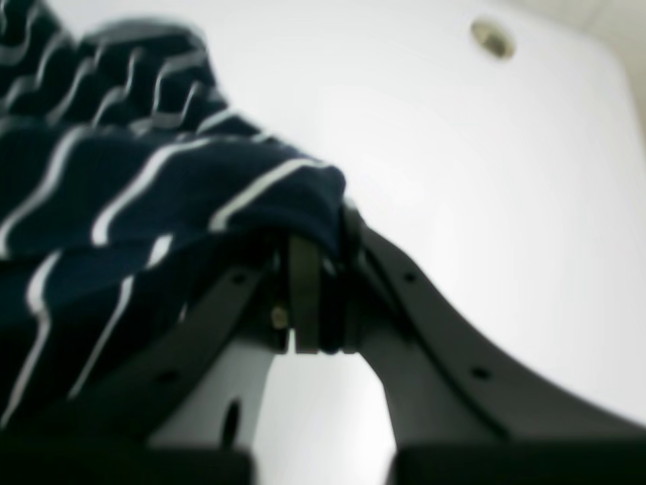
From the lens, the spot at 486,401 is about 5.2cm away.
Of the spot at 439,466 and the spot at 460,256, the one sitting further away is the spot at 460,256.
Looking at the spot at 437,211 and the spot at 493,395, the one further back is the spot at 437,211.
